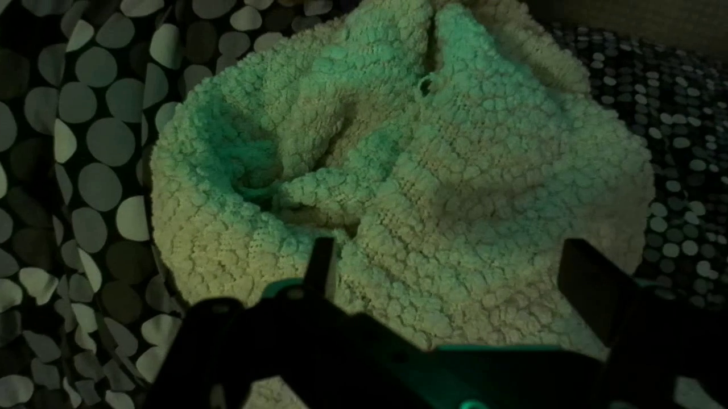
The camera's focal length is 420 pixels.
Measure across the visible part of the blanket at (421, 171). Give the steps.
Actual size ≈ 34.5 cm
Opposite edges: (152, 156), (654, 184)
Size in the image = √((654 − 152)² + (184 − 156)²) = 503 px
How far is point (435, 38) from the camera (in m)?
0.366
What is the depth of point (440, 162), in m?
0.254
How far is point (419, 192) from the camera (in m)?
0.249
